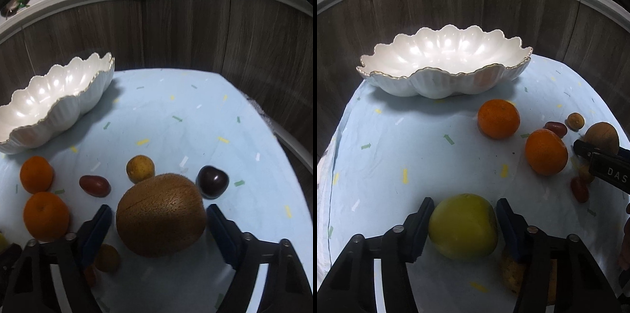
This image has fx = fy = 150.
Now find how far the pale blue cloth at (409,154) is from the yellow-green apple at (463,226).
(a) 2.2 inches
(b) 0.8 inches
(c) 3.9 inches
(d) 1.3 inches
(c)
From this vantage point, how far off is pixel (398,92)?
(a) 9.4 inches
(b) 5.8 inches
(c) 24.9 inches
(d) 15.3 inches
(b)
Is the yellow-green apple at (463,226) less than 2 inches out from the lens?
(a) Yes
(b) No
(b)
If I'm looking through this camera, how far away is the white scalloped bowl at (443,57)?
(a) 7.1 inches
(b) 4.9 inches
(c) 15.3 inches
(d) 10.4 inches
(d)
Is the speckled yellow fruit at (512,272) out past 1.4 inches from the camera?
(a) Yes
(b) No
(a)
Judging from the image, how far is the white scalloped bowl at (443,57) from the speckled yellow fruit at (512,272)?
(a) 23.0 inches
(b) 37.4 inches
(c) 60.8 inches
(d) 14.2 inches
(d)
